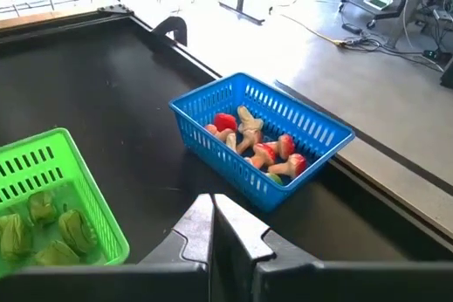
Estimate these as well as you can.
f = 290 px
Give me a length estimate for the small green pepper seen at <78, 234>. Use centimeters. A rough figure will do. 4 cm end to end.
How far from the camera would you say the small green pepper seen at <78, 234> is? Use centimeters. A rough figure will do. Maybe 23 cm.
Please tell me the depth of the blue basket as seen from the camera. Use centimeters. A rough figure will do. Roughly 29 cm from the viewpoint.
